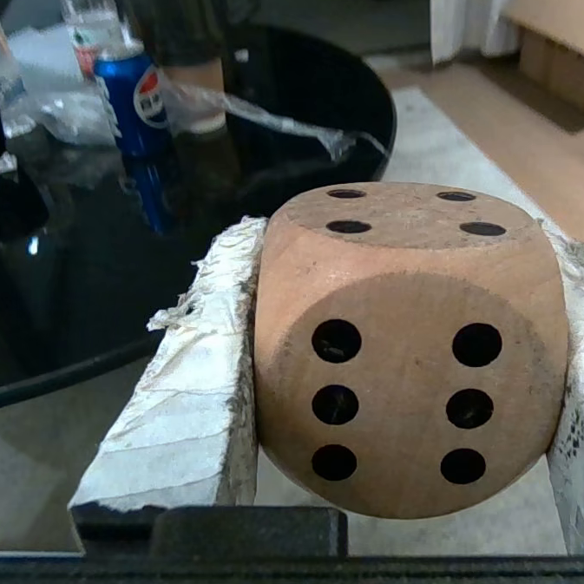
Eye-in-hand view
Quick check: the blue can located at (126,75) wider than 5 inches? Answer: no
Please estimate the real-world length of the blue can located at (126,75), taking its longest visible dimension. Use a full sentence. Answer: The actual length of the blue can located at (126,75) is close to 4.7 inches.
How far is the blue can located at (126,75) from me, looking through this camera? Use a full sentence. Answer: Judging by eye, the blue can located at (126,75) is 23.3 inches from the camera.
